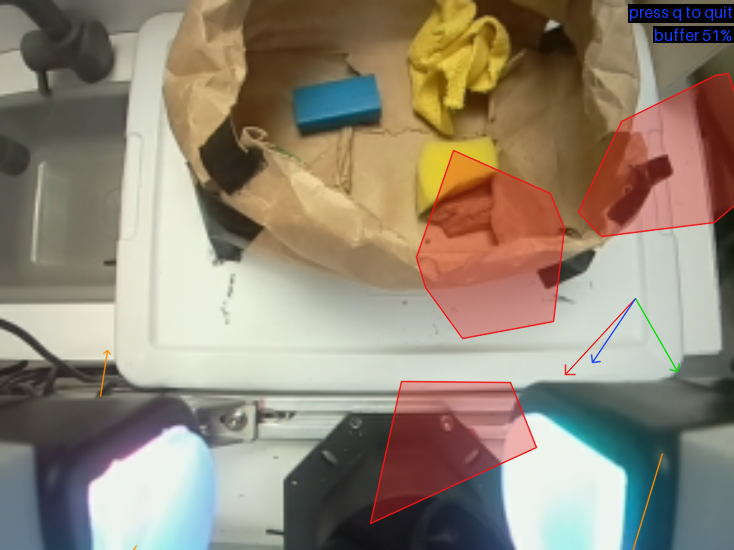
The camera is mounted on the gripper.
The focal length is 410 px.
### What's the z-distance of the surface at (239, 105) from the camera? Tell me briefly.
Close to 11.7 inches.

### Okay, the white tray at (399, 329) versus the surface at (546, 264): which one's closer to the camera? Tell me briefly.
The surface at (546, 264) is closer to the camera.

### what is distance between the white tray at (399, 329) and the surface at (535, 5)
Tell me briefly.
roughly 8.9 inches

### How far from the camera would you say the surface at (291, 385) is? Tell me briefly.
Its depth is about 10.9 inches.

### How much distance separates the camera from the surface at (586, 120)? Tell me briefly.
Approximately 11.3 inches.

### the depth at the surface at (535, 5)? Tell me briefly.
Somewhere near 9.8 inches.

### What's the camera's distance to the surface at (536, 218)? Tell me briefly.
Maybe 11.4 inches.

